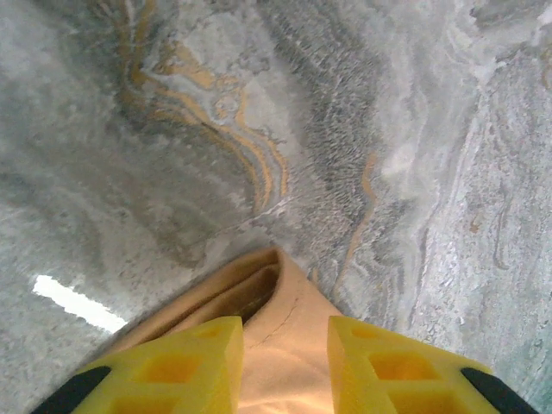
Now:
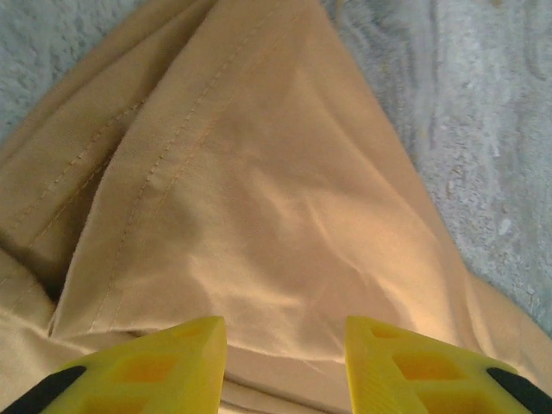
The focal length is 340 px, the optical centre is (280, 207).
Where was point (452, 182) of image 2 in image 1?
hidden
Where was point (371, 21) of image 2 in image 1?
[373, 259]
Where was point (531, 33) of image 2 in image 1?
[500, 242]
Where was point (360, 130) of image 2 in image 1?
hidden
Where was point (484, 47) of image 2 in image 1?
[461, 257]
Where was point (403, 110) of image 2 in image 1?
[389, 309]
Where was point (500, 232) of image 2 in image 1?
hidden
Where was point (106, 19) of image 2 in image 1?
[167, 294]
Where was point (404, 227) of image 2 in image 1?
hidden
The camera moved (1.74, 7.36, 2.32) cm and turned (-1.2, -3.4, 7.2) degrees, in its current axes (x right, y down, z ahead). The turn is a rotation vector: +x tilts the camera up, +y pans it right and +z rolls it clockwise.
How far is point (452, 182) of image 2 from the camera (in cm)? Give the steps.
In image 1: hidden, so can't triangulate
Depth by eye ≈ 15.7 cm
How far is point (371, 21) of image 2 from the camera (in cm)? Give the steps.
In image 1: (373, 259)
Lens distortion: small
Corrected for the turn = (373, 259) rotated by (1.2, 3.4, -7.2) degrees = (400, 239)
Disparity in y = 239 - 21 = 218 px
Pixels from centre = 239 - 207 = 32 px
Depth = (focal length * move down - pixels from centre * move ahead) / disparity = (340 * 7.36 - 32 * 2.32) / 218 = (2502.4 - 74.24) / 218 = 2428.16 / 218 = 11.1 cm
